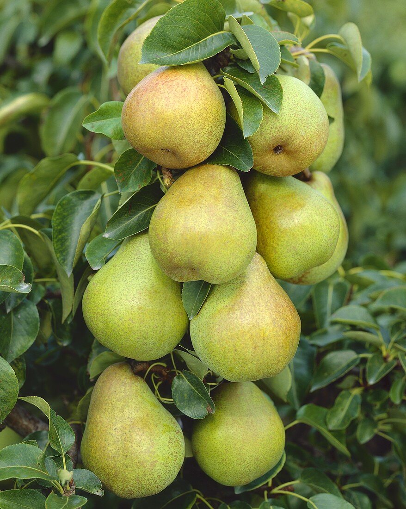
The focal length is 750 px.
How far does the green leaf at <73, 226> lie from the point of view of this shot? approximately 58.1 cm
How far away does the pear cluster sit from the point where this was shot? approximately 47.3 cm
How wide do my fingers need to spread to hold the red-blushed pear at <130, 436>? approximately 6.9 cm
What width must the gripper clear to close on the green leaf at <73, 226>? approximately 3.1 cm
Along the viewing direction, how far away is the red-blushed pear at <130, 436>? approximately 50.4 cm
